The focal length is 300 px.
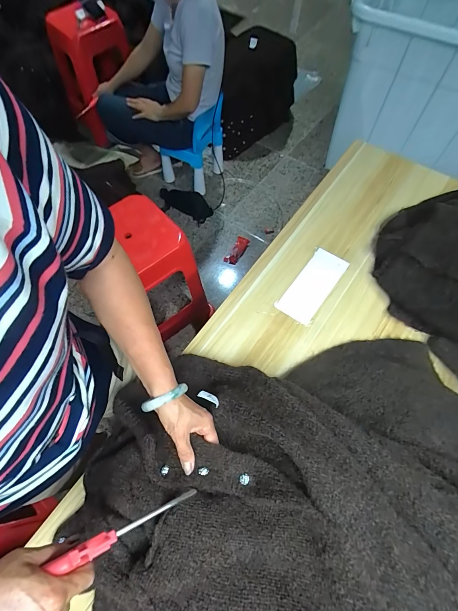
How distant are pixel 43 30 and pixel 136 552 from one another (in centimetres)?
248.2

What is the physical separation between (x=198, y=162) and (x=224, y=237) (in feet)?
1.292

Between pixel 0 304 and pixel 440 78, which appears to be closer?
pixel 0 304

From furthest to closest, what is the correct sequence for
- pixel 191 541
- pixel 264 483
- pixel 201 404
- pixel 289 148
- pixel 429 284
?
pixel 289 148 → pixel 429 284 → pixel 201 404 → pixel 264 483 → pixel 191 541

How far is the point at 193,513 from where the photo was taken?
0.346 meters

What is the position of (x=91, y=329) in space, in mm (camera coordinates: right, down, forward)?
(-246, 49, 514)

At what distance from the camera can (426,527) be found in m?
0.350

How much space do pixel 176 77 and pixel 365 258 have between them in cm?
111.4

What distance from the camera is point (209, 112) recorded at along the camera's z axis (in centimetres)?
144.5

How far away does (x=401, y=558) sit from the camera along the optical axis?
0.310 meters

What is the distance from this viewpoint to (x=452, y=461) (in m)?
0.439

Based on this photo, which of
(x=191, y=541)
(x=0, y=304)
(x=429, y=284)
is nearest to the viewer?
(x=0, y=304)

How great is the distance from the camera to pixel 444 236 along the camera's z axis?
631 mm

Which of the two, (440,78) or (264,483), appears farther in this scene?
(440,78)

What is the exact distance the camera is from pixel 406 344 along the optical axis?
603 mm

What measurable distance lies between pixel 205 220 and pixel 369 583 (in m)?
1.563

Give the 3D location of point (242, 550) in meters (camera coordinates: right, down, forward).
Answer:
(0.017, 0.308, 0.331)

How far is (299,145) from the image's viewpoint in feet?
6.528

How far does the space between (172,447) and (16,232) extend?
0.338m

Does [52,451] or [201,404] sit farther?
[201,404]

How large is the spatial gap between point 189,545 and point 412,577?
25.7 centimetres

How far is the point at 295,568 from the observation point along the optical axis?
0.327m

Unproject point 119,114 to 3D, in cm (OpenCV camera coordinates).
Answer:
(-51.1, -84.8, 148.7)
